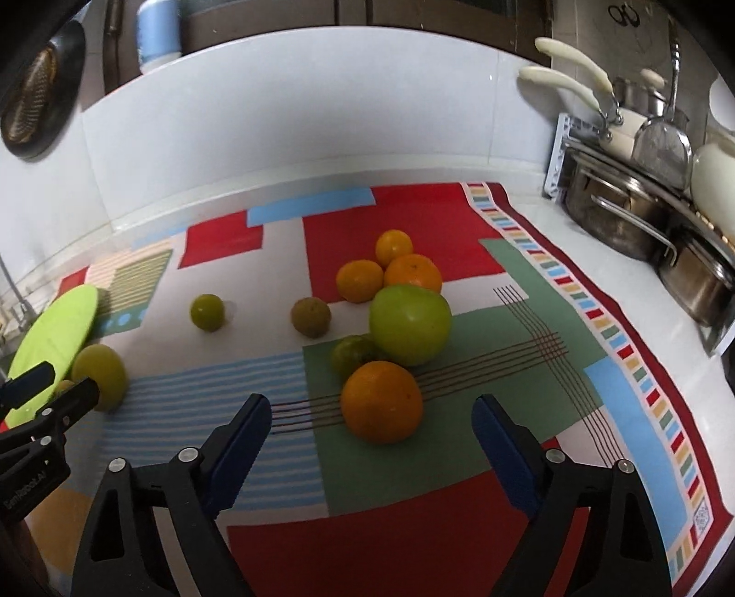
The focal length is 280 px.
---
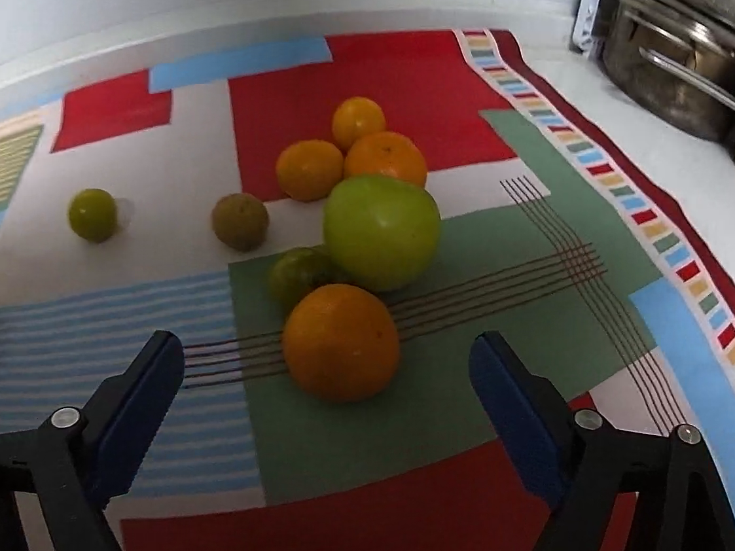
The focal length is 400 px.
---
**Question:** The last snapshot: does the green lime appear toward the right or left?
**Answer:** left

